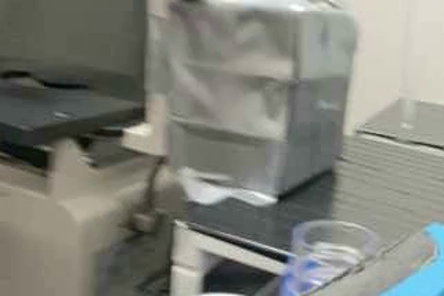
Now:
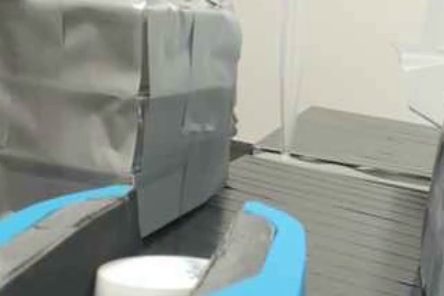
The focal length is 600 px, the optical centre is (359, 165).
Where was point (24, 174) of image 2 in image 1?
[199, 139]
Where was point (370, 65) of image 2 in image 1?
out of view
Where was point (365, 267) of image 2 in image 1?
out of view
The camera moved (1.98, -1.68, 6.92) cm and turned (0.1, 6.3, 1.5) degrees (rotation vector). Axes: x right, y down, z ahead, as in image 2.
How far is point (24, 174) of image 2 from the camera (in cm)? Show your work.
In image 1: (199, 139)
Lens distortion: too large to triangulate
Depth by eye ≈ 28.9 cm
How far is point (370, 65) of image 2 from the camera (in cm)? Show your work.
In image 1: out of view, so can't triangulate
Depth by eye ≈ 104.6 cm
